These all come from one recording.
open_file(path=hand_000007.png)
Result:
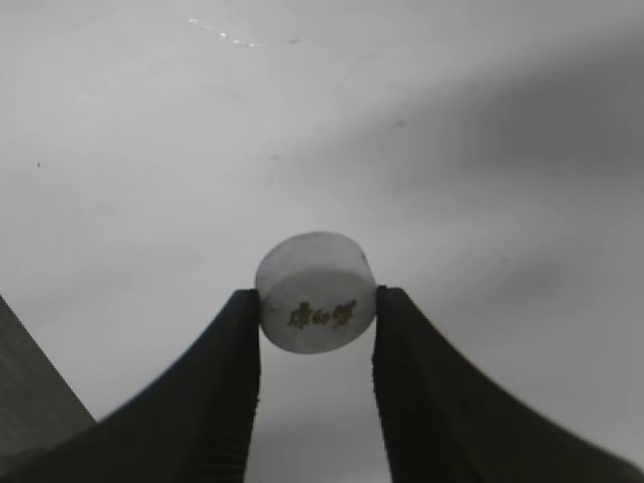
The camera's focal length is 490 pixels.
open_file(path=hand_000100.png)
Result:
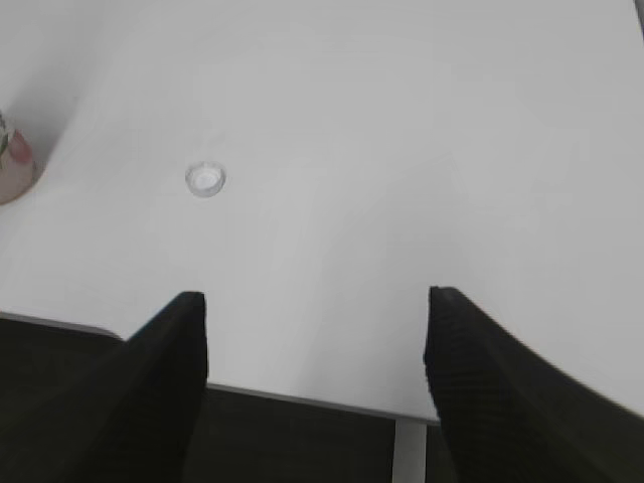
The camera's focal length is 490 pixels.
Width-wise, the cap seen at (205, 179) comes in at 3.1 cm.
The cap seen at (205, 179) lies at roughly 39.9 cm from the camera.
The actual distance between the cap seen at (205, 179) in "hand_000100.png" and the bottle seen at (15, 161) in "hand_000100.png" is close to 13.5 cm.
